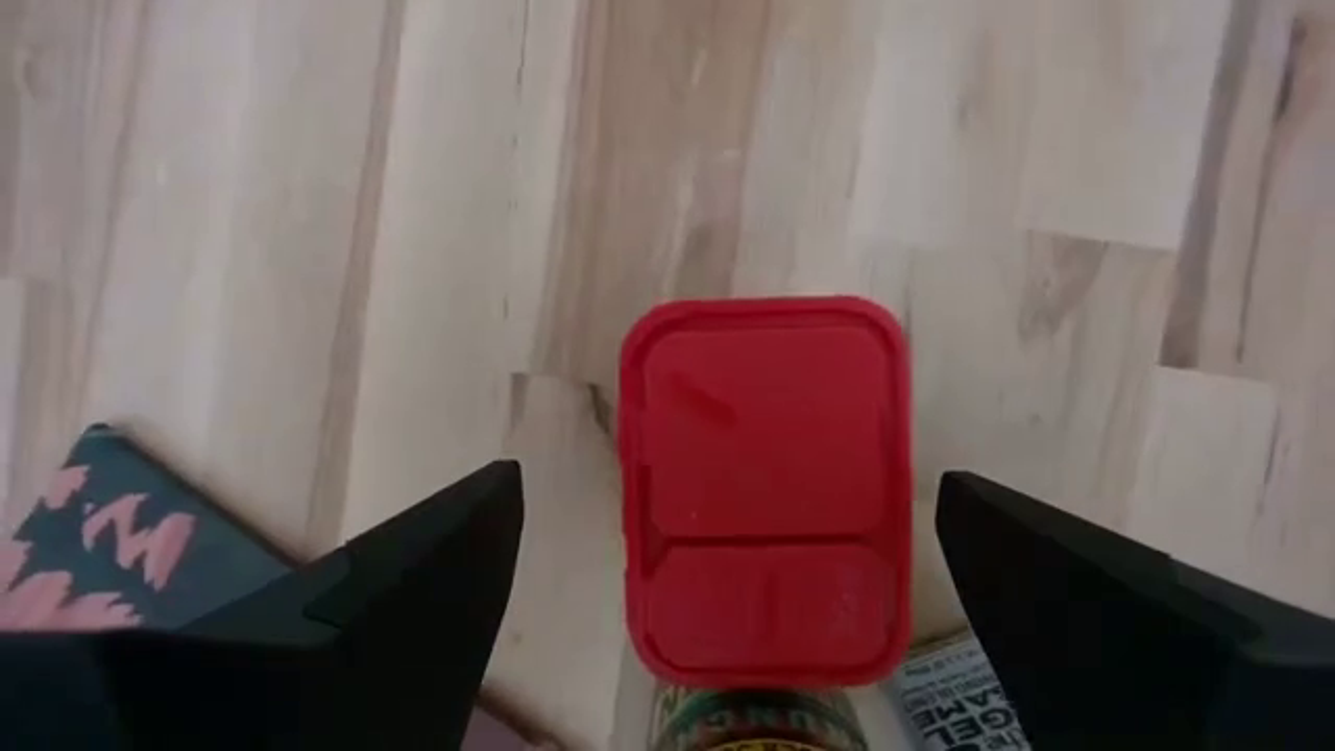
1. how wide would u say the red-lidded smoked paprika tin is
Somewhere near 0.047 m.
